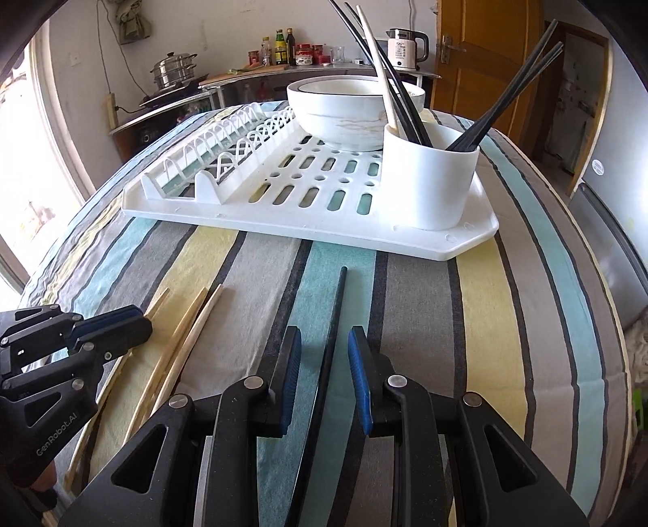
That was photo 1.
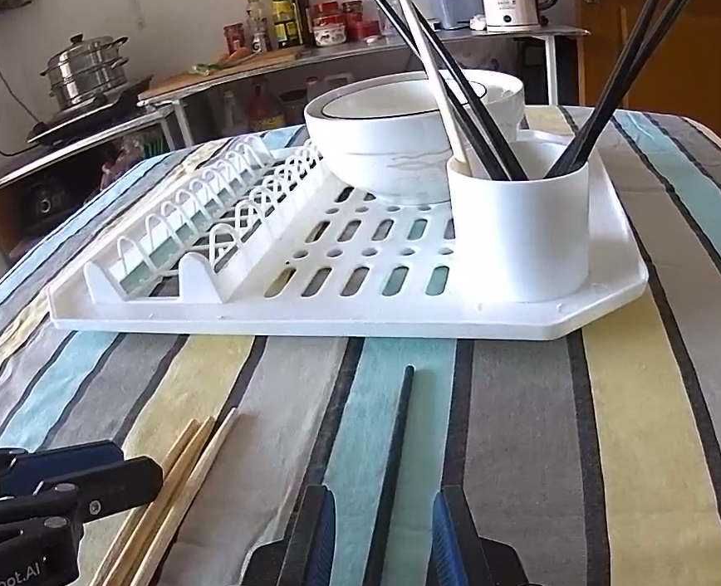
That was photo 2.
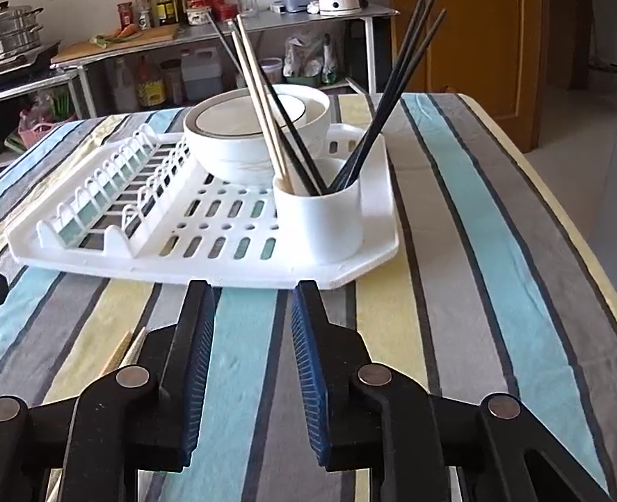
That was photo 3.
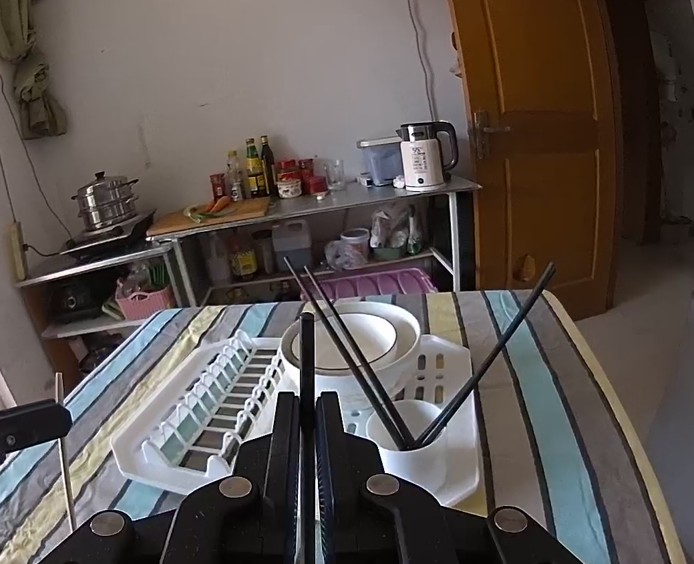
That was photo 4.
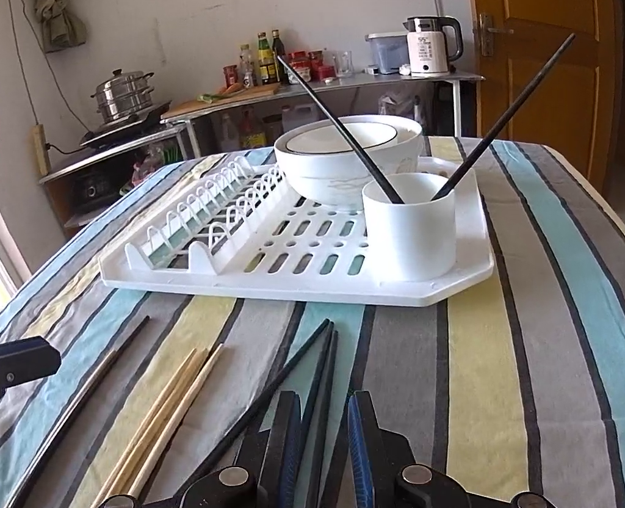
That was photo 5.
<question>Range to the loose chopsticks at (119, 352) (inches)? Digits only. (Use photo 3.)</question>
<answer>11.1</answer>
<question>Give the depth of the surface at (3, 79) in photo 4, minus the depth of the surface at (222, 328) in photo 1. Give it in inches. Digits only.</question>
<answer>40.2</answer>
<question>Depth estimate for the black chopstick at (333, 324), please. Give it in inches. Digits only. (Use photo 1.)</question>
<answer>5.3</answer>
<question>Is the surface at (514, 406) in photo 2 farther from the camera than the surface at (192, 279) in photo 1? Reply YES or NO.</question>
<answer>YES</answer>
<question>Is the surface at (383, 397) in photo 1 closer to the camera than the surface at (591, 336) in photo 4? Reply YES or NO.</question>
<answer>YES</answer>
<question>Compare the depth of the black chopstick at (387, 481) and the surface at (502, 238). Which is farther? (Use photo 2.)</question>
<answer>surface at (502, 238)</answer>
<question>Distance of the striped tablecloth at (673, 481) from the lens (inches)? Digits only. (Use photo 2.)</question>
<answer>5.9</answer>
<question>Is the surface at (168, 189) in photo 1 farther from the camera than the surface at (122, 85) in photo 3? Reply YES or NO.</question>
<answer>NO</answer>
